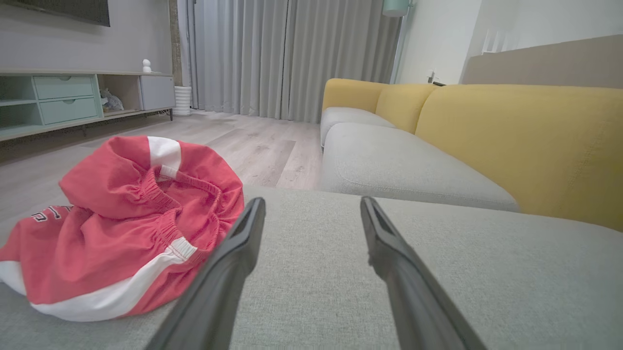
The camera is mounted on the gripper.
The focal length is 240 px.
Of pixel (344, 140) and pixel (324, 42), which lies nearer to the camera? Pixel (344, 140) is the nearer one.
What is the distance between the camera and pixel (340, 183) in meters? 0.69 m.
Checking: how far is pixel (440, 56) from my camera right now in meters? Pixel (440, 56) sits about 2.05 m away.
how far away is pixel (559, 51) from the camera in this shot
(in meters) Pixel (559, 51) sits about 0.97 m away.
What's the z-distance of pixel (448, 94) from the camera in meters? It's 1.32 m away.
